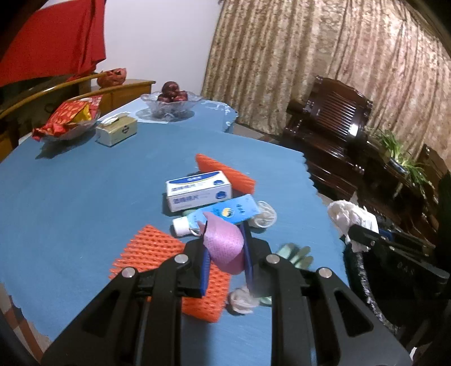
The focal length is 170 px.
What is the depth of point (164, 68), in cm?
161.6
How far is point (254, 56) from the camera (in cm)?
178.5
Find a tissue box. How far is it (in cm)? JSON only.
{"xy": [112, 134], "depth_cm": 39.8}
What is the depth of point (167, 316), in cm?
4.2
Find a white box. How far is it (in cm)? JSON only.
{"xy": [205, 188], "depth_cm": 27.5}
